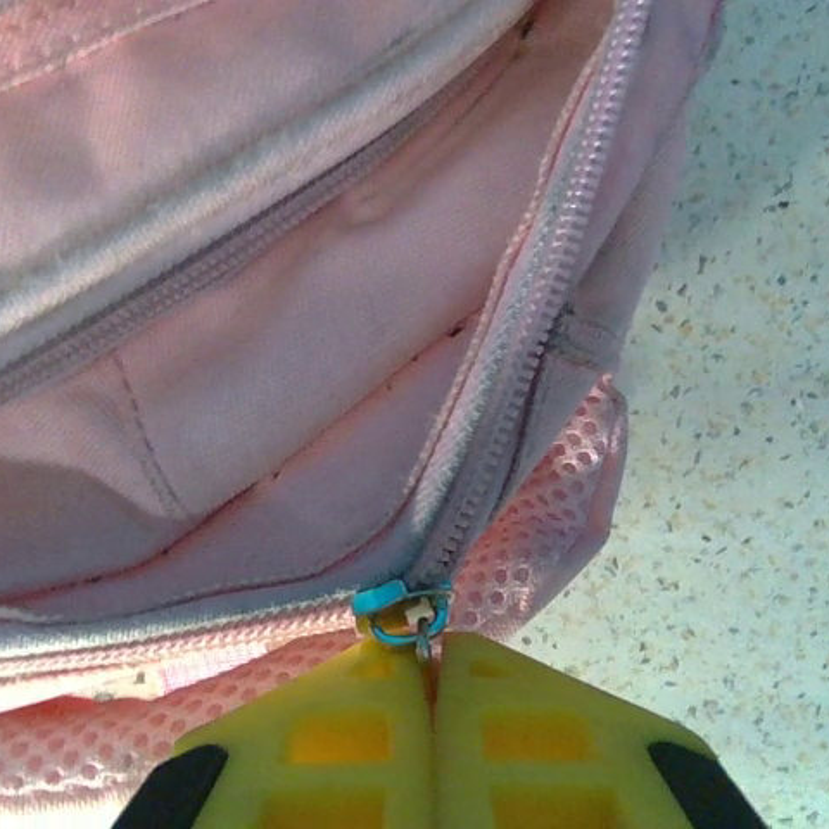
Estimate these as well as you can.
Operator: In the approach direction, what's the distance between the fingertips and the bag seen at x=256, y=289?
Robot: 7.9 cm.
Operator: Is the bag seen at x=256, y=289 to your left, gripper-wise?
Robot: Yes
